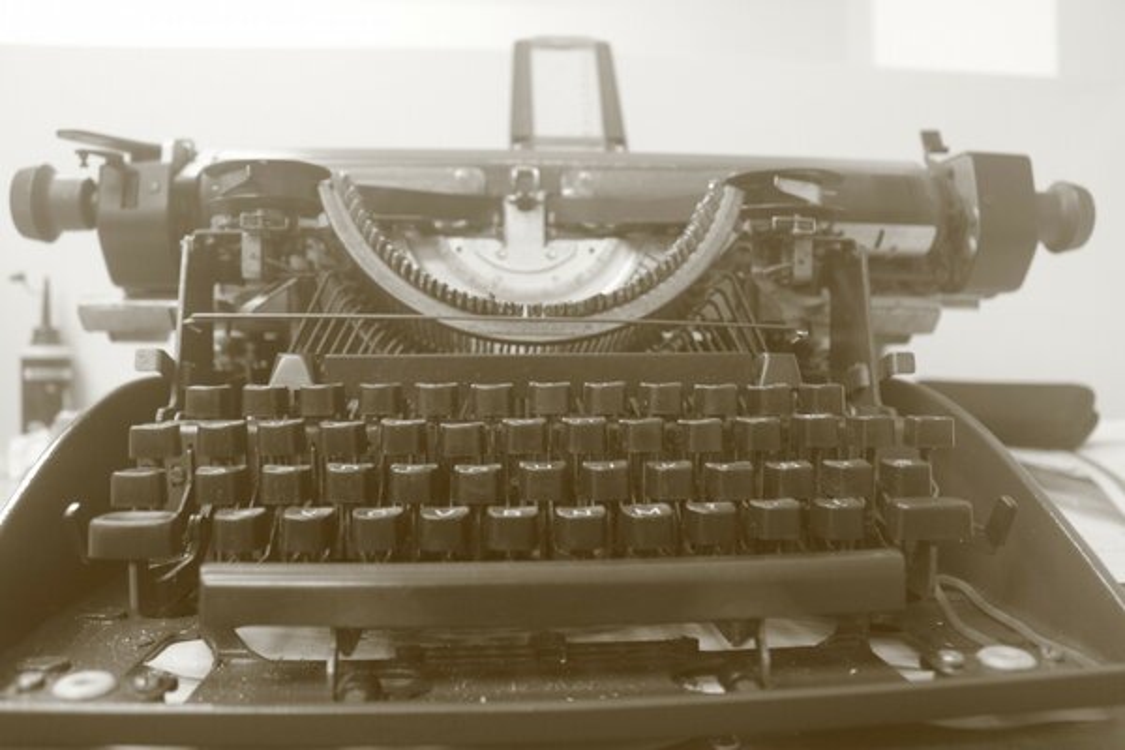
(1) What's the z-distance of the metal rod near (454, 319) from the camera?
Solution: about 38.1 cm
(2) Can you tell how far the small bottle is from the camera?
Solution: about 62.4 cm
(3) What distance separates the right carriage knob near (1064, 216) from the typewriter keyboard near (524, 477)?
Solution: about 29.0 cm
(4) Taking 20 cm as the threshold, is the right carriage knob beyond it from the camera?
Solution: yes
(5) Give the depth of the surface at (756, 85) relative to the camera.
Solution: about 68.7 cm
